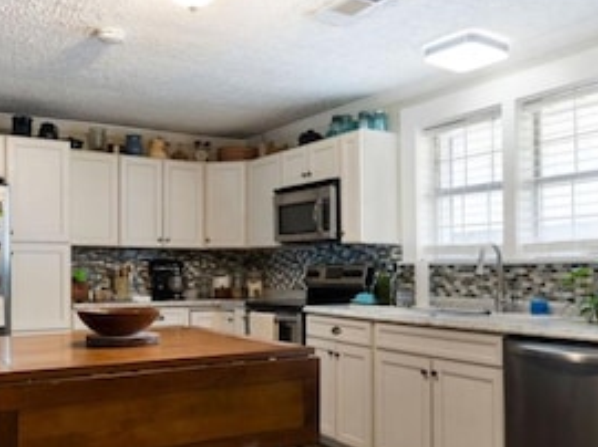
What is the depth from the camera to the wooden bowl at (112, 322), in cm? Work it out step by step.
Edge pixels: (76, 316), (159, 316)
Real span across the view ≈ 28.0 cm
Apparent span = 159 − 76 = 83 px
Focal length ≈ 660 px
Distance = focal length × real span / apparent span = 660 × 28.0 / 83 = 222.7 cm
